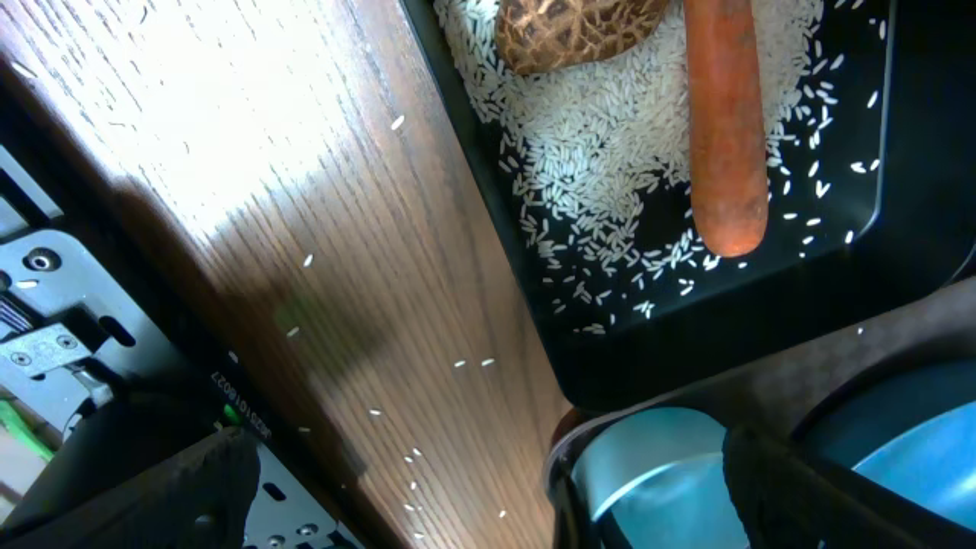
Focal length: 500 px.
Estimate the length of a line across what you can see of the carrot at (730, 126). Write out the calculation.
True span ≈ 2.4 cm
Edge pixels: (692, 128), (762, 126)
Apparent span = √((762 − 692)² + (128 − 126)²) = 70 px
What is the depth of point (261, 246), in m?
0.210
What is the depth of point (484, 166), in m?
0.199
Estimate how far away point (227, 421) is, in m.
0.220
